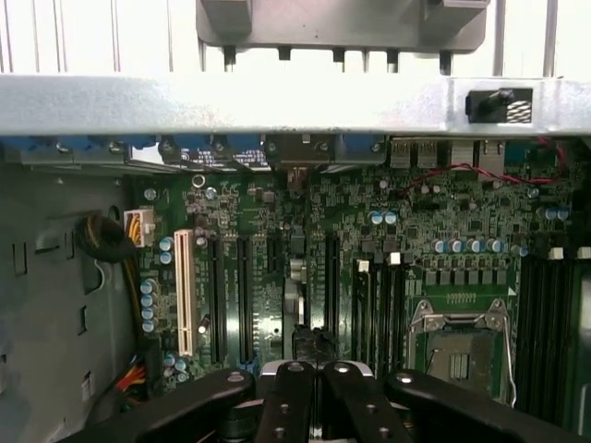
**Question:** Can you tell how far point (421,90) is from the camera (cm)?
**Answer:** ~10.2 cm.

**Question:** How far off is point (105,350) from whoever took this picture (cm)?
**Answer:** ~22.1 cm.

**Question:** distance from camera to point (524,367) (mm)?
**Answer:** ~270 mm.

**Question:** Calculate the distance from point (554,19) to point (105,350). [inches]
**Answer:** ~15.3 in.

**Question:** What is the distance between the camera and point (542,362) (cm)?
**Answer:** ~27.0 cm.

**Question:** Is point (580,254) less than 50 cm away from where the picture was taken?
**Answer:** Yep.

